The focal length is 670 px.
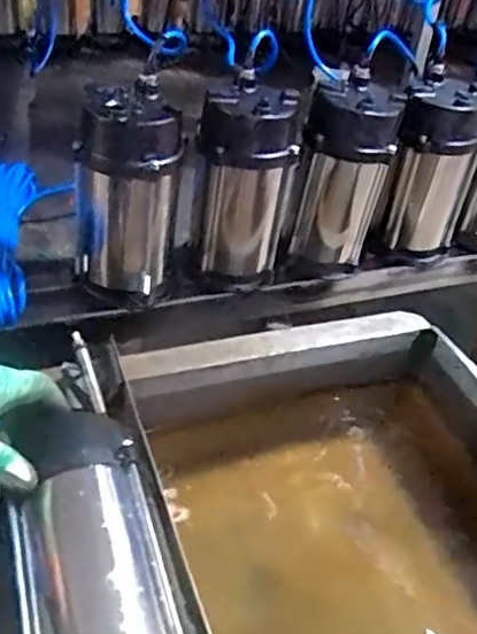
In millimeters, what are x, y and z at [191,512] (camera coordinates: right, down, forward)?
(-57, 238, 824)

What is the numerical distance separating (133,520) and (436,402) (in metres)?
0.526

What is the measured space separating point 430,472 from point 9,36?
1298 millimetres

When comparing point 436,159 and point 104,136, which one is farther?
point 436,159

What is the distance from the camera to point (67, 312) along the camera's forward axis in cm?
84.6

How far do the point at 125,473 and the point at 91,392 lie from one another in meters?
0.207

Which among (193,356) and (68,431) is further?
(193,356)

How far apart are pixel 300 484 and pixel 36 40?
116.5cm

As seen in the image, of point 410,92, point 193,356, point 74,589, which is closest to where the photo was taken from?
point 74,589

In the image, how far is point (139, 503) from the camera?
524 millimetres

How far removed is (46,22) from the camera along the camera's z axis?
57.15 inches

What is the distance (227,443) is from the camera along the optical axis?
877mm

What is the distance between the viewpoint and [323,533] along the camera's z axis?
80.5cm

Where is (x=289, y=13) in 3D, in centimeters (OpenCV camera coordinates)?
(12.2, -73.5, 159.6)

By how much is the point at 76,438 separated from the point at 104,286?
344mm

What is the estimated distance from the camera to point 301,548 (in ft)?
2.610

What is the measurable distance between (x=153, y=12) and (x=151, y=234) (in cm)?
99.7

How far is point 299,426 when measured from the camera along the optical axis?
34.17 inches

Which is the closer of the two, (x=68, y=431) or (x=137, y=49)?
(x=68, y=431)

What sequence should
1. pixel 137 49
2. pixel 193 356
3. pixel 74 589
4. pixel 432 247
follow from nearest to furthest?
pixel 74 589 < pixel 193 356 < pixel 432 247 < pixel 137 49

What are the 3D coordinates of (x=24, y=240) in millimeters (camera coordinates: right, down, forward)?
(-312, -112, 976)

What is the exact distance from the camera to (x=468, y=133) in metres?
0.870

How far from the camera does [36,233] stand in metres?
0.977
